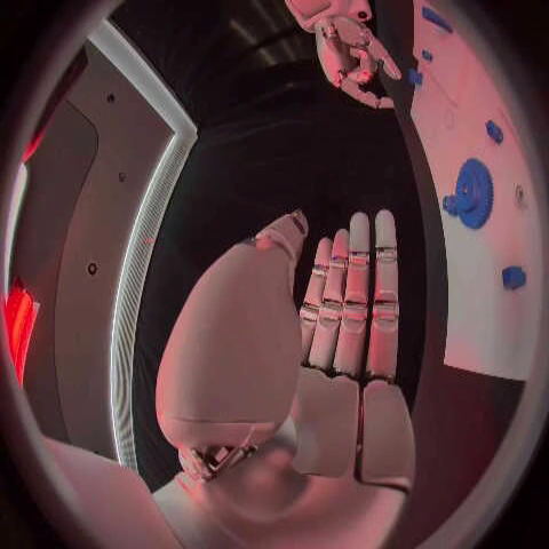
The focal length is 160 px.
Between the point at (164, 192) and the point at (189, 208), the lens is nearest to the point at (189, 208).
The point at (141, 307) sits 101 cm from the camera.
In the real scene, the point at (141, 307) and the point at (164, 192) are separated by 85 cm, point to point.
